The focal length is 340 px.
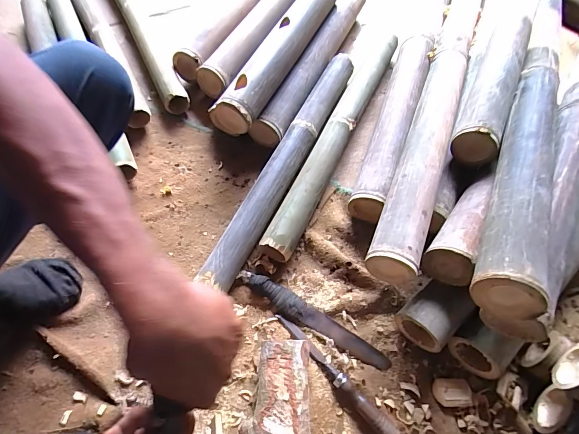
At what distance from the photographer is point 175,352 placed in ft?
0.749

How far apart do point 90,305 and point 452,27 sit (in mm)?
994

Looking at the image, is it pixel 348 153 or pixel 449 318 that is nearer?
pixel 449 318

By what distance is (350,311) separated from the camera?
0.580 meters

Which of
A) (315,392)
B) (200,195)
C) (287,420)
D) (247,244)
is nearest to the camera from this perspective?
(287,420)

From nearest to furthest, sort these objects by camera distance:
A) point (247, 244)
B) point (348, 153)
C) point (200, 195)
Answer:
point (247, 244), point (200, 195), point (348, 153)

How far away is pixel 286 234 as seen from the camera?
586 millimetres

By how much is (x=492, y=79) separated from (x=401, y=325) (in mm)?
485

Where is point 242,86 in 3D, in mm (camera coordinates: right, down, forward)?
(-90, -247, 648)

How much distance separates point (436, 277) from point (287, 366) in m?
0.273

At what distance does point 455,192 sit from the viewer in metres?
0.635

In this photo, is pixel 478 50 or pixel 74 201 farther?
pixel 478 50

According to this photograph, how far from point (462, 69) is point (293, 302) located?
59.7cm

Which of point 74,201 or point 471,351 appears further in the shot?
point 471,351

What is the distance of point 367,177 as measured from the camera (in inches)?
25.42

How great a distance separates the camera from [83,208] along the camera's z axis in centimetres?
21.8

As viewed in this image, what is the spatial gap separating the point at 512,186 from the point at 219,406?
530 mm

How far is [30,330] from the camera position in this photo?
512mm

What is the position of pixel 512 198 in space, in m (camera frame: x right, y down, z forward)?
(0.295, -0.024, 0.478)

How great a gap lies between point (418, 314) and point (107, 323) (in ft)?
1.633

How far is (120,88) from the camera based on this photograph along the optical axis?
1.261 feet

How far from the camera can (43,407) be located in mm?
474

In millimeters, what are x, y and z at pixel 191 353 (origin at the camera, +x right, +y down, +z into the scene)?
(-70, 98, 236)
